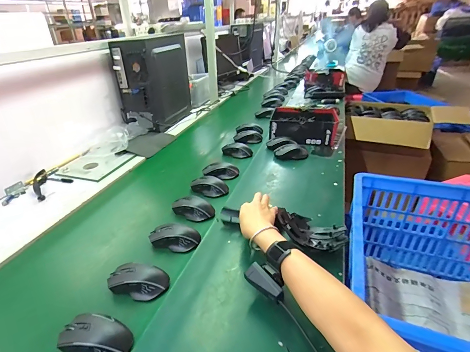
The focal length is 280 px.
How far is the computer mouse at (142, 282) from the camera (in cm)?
54.0
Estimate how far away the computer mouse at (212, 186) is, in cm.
83.6
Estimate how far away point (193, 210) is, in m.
0.719
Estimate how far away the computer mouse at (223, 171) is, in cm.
91.5
